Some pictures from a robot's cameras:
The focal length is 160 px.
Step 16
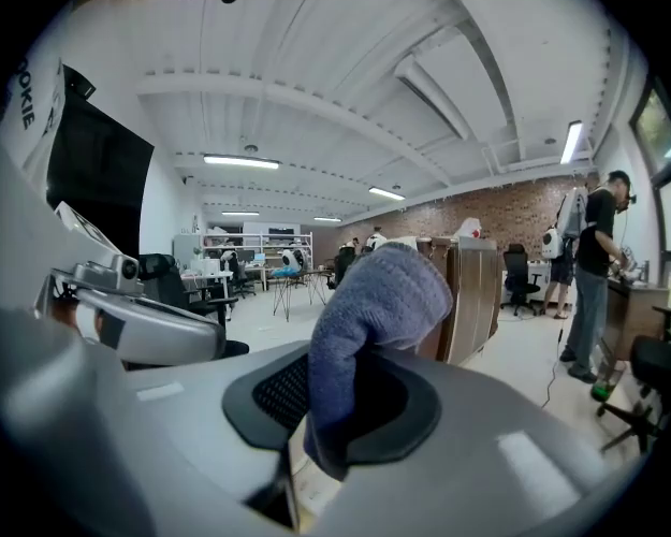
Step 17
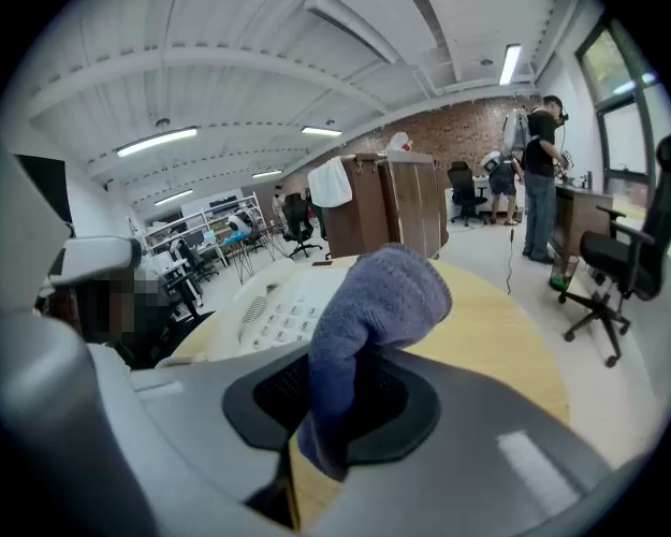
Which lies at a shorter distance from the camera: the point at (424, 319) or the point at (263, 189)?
Should be the point at (424, 319).
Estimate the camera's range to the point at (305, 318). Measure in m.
It's about 0.19 meters away.
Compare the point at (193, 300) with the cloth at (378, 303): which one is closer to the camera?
The cloth at (378, 303) is in front.
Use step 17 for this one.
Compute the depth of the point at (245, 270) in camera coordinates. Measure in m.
Its depth is about 3.05 meters.
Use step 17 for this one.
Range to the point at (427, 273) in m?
Close to 0.09 meters.
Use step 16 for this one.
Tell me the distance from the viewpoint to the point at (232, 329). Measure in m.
The depth is 2.01 meters.
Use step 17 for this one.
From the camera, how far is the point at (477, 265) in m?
It's 1.28 meters away.
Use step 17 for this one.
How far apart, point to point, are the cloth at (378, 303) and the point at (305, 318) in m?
They're about 0.13 meters apart.
